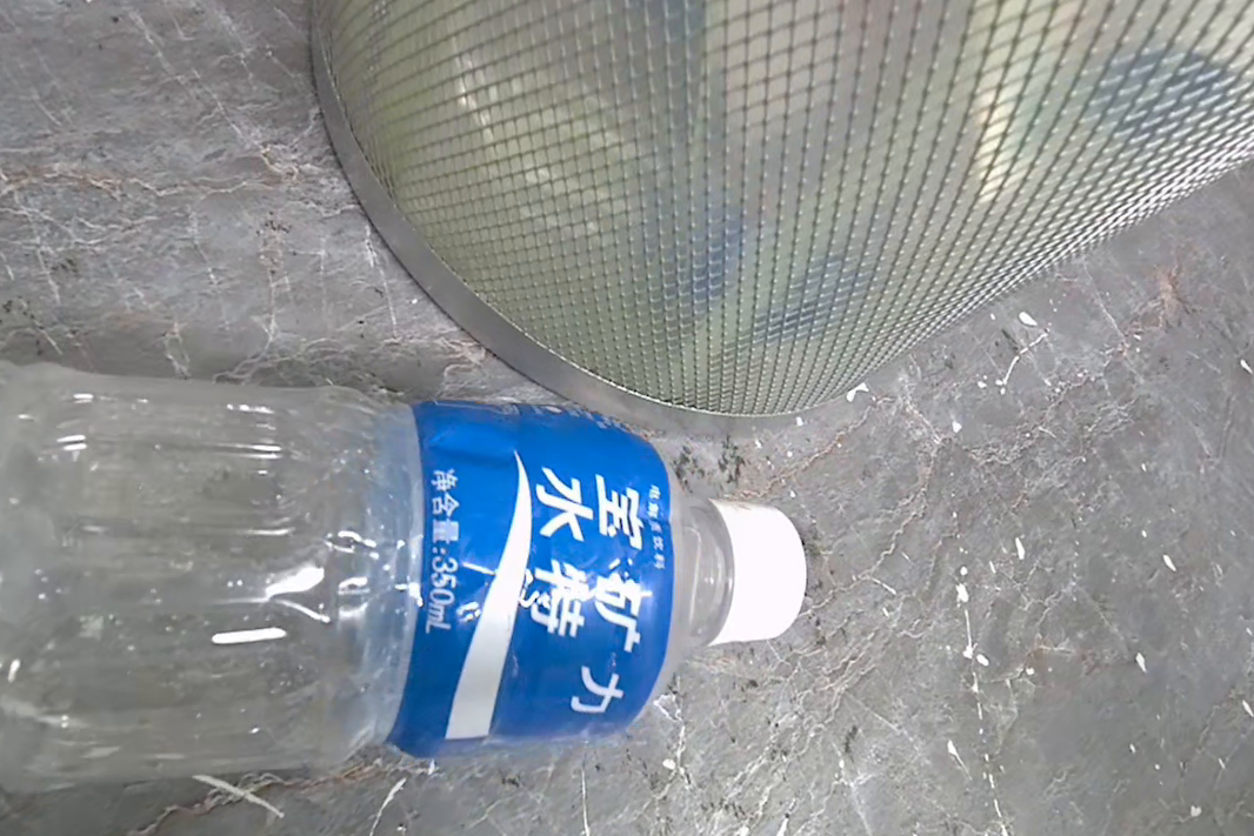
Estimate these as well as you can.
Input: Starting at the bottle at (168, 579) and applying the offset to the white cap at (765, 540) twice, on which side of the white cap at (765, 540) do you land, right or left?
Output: Right.
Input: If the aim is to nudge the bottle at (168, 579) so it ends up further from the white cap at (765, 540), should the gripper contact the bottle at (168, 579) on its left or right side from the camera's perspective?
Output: Right.
